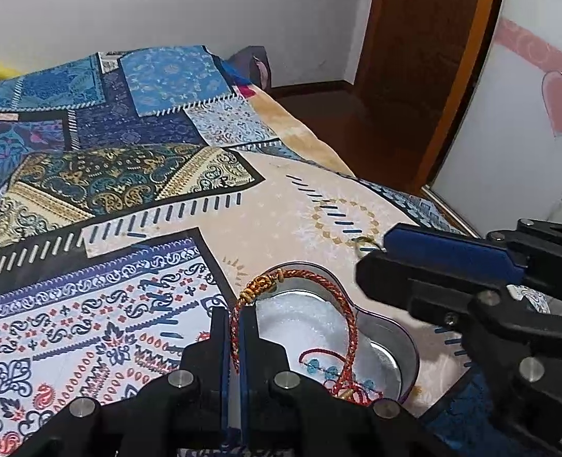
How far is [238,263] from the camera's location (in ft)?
0.714

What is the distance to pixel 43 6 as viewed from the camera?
2.328 feet

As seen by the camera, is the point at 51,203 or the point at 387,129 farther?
the point at 387,129

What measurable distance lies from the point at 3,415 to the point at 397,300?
20.7 cm

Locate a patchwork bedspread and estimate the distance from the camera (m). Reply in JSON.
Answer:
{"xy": [111, 224], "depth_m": 0.214}

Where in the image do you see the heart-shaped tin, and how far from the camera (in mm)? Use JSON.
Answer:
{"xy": [396, 343], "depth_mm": 149}

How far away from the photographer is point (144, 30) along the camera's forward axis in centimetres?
106.8

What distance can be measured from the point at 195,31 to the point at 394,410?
1548mm

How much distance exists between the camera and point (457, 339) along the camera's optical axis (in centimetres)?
17.5

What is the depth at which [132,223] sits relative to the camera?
0.219 meters

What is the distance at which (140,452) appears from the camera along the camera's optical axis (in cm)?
4.9

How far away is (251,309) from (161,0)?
1.415 meters

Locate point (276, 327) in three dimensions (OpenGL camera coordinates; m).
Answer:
(-0.001, -0.053, -0.167)

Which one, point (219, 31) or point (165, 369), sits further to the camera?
point (219, 31)

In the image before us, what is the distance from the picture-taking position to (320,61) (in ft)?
6.036

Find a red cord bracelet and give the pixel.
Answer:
(316, 278)

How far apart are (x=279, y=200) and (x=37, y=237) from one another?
0.648 feet

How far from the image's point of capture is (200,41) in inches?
50.16

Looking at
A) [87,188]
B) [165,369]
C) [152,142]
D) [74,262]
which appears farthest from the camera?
[152,142]

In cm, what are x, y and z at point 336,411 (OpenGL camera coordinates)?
(1.5, -4.4, -6.8)
